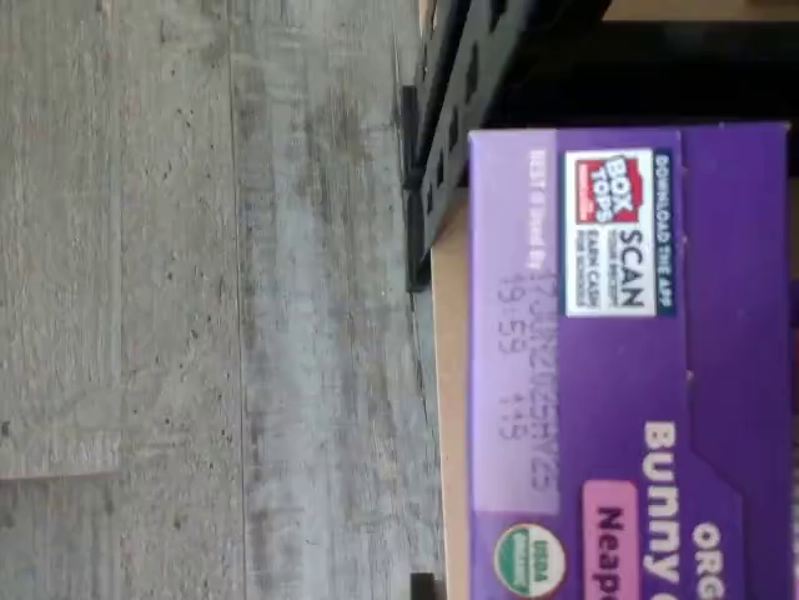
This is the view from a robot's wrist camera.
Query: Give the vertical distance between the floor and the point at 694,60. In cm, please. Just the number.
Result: 14.0
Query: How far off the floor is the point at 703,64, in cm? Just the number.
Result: 14.0
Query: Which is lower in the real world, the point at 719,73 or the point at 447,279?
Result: point at 447,279
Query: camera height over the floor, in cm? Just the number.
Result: 37.8
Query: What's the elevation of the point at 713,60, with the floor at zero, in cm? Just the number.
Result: 14.1
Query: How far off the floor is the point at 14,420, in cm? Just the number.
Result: 0.0
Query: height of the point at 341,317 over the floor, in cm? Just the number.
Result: 0.0
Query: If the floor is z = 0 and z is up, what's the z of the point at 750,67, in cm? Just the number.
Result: 14.0
